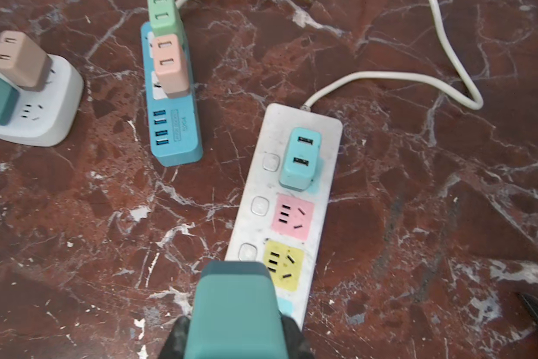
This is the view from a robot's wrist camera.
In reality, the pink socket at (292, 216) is 35 mm wide.
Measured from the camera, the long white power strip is 279 mm away.
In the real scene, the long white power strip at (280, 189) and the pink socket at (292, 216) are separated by 26 mm, point to point.
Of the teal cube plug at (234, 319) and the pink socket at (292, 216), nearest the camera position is the teal cube plug.
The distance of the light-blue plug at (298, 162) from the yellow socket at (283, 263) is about 86 mm.
